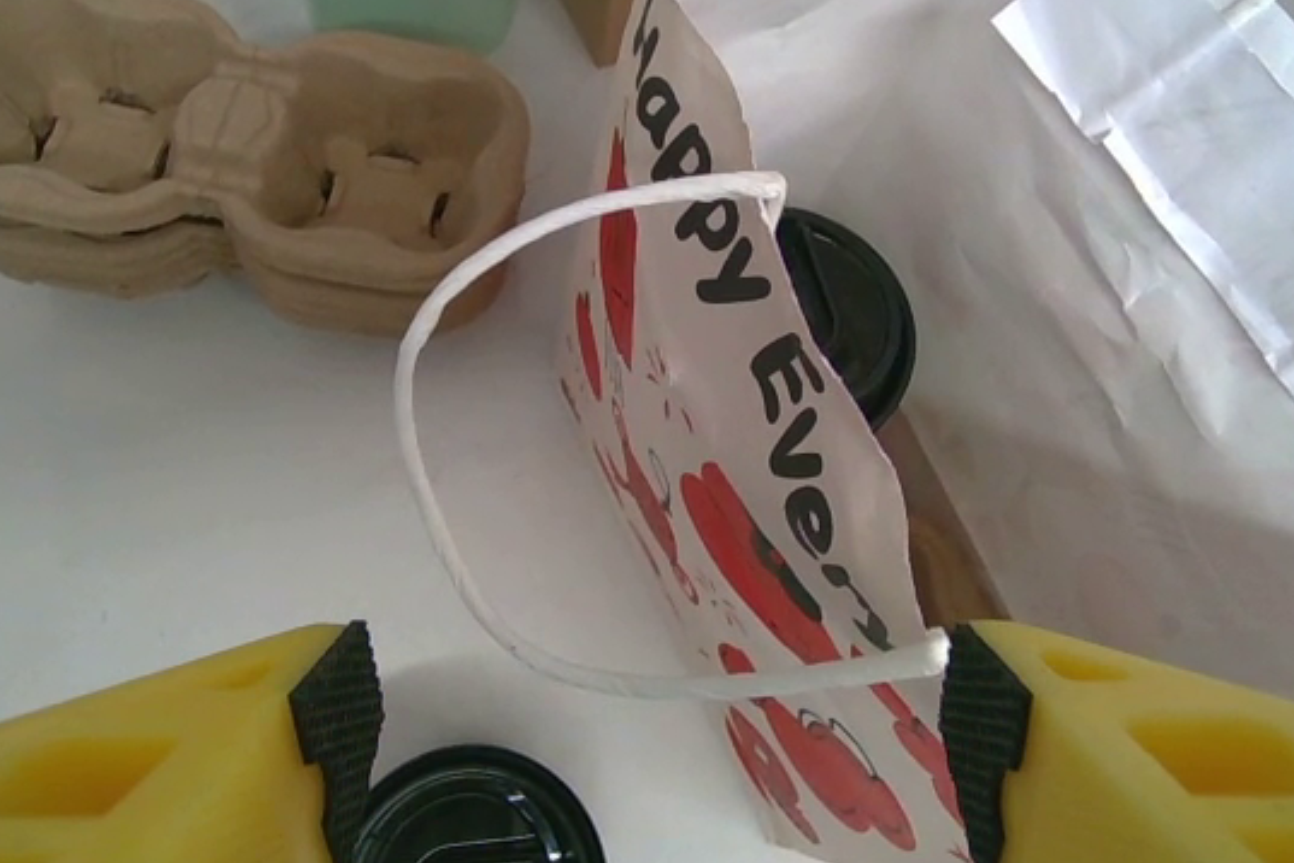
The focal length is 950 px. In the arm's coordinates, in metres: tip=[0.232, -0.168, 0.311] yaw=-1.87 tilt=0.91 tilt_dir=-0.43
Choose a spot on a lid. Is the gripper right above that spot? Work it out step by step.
Lid: at (847, 307)
Spot straight below the gripper: (530, 751)
Offset right in the image ≈ 0.091 m
Offset up in the image ≈ 0.128 m
Image right, in the arm's axes = (cos(yaw), sin(yaw)) = (cos(-1.87), sin(-1.87)) = (-0.295, -0.956)
Image up, in the arm's axes = (-sin(yaw), cos(yaw)) = (0.956, -0.295)
Move = offset right × image right + offset up × image up = 0.091 × (-0.295, -0.956) + 0.128 × (0.956, -0.295) = (0.096, -0.125) m
Target = tip + move = (0.232, -0.168) + (0.096, -0.125) = (0.328, -0.293) m
Distance to move = √(0.096² + (-0.125)²) = 0.158 m
Lined up (within 0.02 m)? 0.158 ≥ 0.02, so no
